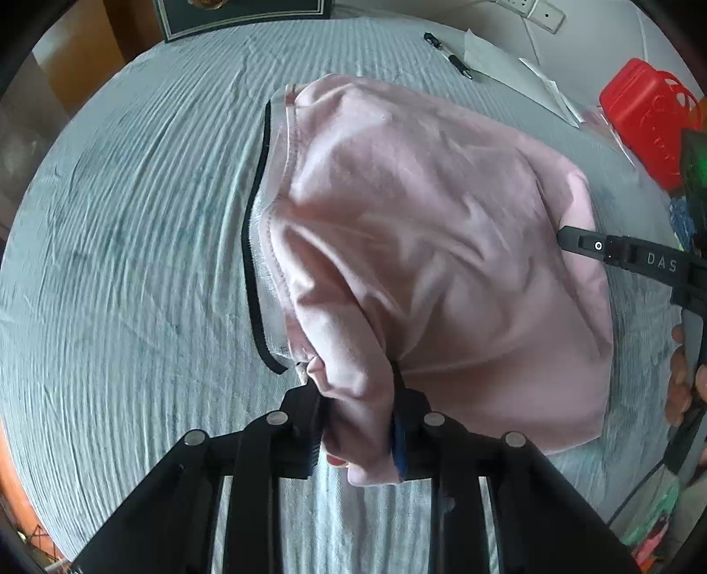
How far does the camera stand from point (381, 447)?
82 mm

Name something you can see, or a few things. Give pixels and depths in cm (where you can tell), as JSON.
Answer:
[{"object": "pale pink garment", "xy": [433, 247]}, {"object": "light blue striped bedspread", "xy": [123, 247], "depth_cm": 13.1}, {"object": "red plastic basket", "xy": [645, 118]}]

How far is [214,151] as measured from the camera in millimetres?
155
